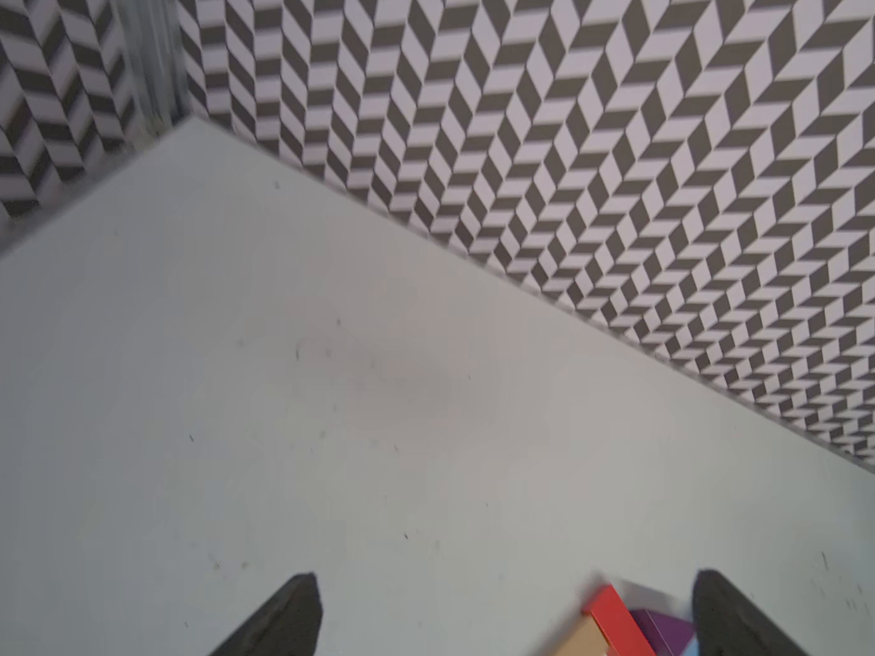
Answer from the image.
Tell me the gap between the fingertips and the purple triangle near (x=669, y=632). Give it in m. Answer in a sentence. The separation between the fingertips and the purple triangle near (x=669, y=632) measures 0.330 m.
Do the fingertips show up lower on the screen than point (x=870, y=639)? No.
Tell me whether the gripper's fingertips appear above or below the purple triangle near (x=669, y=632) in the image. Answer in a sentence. The gripper's fingertips appear above the purple triangle near (x=669, y=632) in the image.
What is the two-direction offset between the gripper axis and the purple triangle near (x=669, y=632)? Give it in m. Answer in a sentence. It's 0.153 m right and 0.259 m down in the gripper's frame.
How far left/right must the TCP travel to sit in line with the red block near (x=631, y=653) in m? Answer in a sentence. The left/right displacement of the red block near (x=631, y=653) relative to the tool tip is 0.120 m right.
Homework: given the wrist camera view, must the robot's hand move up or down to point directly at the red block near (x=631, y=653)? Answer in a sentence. In my own camera frame, to point at the red block near (x=631, y=653) I have to go down.
